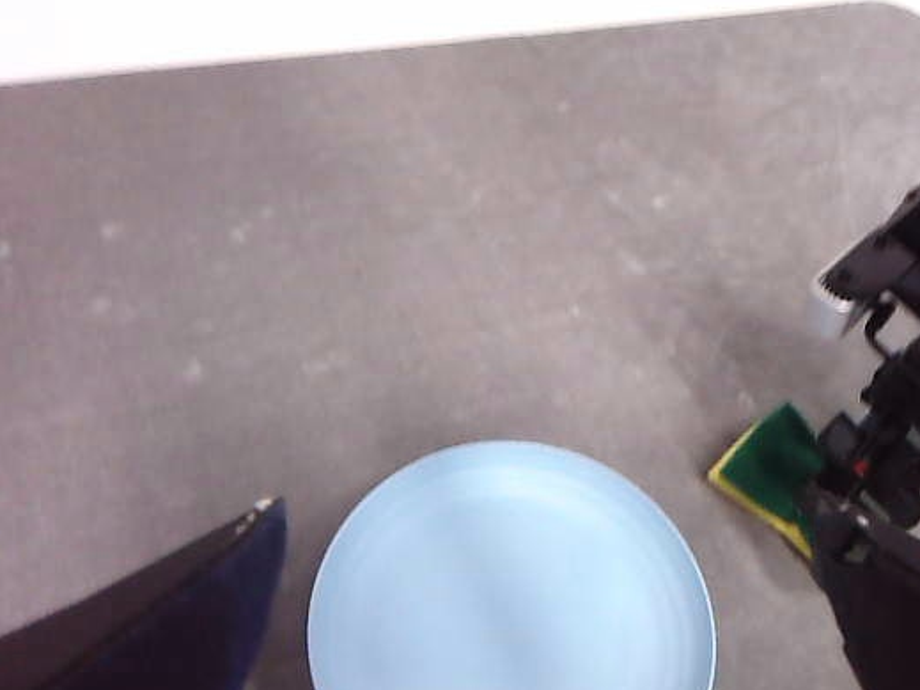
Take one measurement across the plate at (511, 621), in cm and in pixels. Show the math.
Actual size ≈ 20.1 cm
Opposite edges: (311, 613), (711, 613)
Size in the image = 711 − 311 = 400 px
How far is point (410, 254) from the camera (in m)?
0.597
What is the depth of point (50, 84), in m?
0.655
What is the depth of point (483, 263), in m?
0.605
